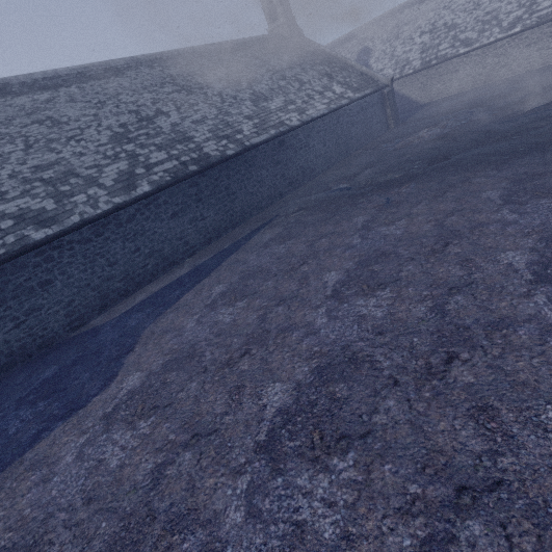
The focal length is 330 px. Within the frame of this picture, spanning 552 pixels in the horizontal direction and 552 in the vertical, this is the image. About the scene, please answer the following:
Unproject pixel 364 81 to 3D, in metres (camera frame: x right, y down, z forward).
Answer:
(6.04, -13.37, 22.20)

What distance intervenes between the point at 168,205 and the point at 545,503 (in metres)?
12.0

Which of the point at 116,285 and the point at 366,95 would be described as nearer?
the point at 116,285

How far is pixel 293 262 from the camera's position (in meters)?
9.01

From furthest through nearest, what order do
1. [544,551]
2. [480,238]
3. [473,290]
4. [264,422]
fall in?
[480,238] > [473,290] > [264,422] > [544,551]

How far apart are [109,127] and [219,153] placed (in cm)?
459

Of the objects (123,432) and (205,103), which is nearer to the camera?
(123,432)

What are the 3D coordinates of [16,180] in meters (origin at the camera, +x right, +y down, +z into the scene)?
(-8.45, -3.13, 10.40)

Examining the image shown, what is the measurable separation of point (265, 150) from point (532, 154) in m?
10.1

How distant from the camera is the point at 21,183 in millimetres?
10370

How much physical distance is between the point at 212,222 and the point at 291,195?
4.55 meters

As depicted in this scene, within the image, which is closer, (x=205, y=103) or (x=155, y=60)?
(x=205, y=103)

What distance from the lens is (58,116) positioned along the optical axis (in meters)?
12.9

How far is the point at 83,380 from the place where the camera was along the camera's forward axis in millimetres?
7398

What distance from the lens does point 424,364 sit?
4.58m

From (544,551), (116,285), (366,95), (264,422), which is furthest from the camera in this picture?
(366,95)

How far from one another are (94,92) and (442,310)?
1683 cm

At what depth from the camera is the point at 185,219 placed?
499 inches

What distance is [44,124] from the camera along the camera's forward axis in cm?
1244

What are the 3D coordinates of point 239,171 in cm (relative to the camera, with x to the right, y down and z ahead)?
(-162, -466, 1437)

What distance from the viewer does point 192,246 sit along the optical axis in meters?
13.0

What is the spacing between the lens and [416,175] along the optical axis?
1194cm

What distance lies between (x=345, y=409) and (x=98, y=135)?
13.6 meters
